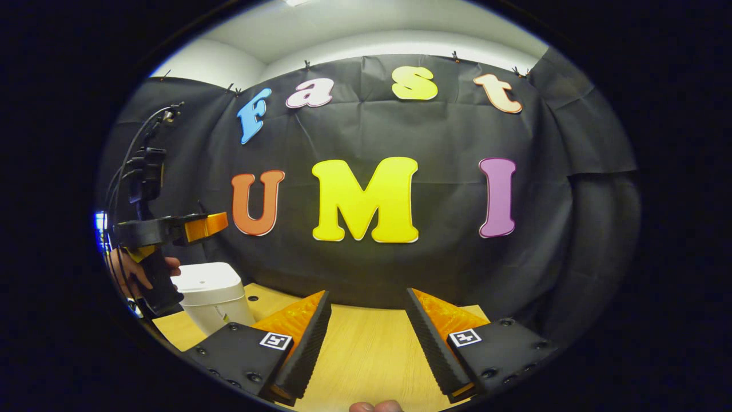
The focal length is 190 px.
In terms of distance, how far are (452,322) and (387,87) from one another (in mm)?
805

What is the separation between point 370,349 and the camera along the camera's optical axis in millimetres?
395

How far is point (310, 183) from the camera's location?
60.2 centimetres

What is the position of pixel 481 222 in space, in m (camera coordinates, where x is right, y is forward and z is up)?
(0.355, 0.483, -0.039)

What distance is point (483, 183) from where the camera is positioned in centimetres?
47.5

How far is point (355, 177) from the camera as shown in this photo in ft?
1.851

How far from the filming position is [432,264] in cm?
53.5

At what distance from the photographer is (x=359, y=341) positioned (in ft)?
1.416

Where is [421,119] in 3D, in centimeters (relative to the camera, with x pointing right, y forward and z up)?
(19.4, 54.6, 36.8)

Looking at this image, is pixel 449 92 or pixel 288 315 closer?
pixel 288 315

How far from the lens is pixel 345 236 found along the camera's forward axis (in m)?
0.578

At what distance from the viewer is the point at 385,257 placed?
56.0 centimetres

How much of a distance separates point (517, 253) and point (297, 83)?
1.231m

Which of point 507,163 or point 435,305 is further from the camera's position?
point 507,163

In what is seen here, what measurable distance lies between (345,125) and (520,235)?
2.511 ft

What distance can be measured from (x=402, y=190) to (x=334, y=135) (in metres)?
0.327

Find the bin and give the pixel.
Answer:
[211, 294]

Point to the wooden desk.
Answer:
(366, 355)
